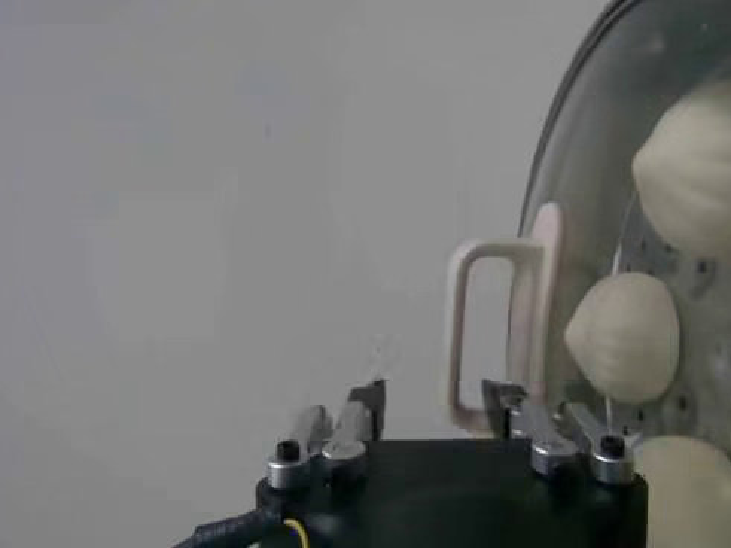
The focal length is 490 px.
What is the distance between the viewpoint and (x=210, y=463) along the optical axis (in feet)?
1.849

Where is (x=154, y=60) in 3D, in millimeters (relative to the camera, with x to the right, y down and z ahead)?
(-226, -229, 546)

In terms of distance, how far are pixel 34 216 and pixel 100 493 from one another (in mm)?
317

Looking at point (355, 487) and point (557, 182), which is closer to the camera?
point (355, 487)

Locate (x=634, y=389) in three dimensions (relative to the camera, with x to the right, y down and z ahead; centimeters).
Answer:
(15.1, 6.4, 25.9)

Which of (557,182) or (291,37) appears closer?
(557,182)

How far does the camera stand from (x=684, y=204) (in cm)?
20.1

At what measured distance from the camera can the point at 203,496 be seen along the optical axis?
1.856ft

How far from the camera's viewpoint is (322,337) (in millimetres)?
549

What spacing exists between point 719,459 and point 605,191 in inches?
6.45

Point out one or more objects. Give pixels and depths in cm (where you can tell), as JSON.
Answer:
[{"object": "cover", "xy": [584, 179], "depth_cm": 29.5}, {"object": "handle", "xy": [502, 335]}]

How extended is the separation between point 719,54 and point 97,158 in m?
0.572

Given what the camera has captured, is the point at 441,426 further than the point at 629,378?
Yes

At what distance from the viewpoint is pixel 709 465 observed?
20.0cm

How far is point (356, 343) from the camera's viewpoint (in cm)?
54.7

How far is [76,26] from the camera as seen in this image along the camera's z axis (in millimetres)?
553

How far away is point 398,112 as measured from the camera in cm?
53.1

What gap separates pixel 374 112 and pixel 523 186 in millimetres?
181
